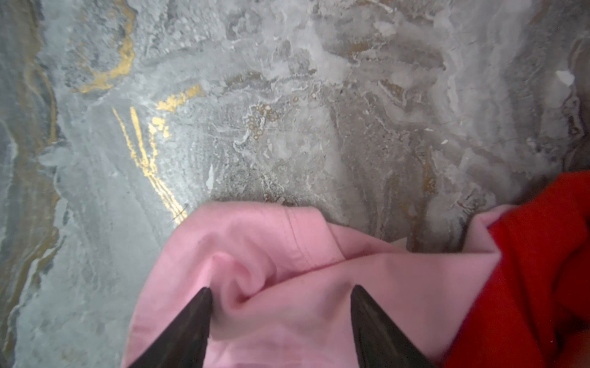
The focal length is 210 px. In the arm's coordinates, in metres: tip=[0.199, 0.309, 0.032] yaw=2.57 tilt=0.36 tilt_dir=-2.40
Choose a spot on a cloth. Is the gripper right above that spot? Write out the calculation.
Cloth: at (288, 254)
Going straight down, the gripper lands at: (277, 285)
Error right in the image ≈ 0.006 m
Error up in the image ≈ 0.015 m
Image right, in the arm's axes = (cos(yaw), sin(yaw)) = (cos(2.57), sin(2.57)) = (-0.841, 0.541)
Image up, in the arm's axes = (-sin(yaw), cos(yaw)) = (-0.541, -0.841)
Move = error right × image right + error up × image up = 0.006 × (-0.841, 0.541) + 0.015 × (-0.541, -0.841) = (-0.013, -0.009) m
Goal = tip + move = (0.199, 0.309) + (-0.013, -0.009) = (0.186, 0.300) m
Distance to move = √((-0.013)² + (-0.009)²) = 0.016 m
Lined up (within 0.02 m)? 0.016 < 0.02, so yes
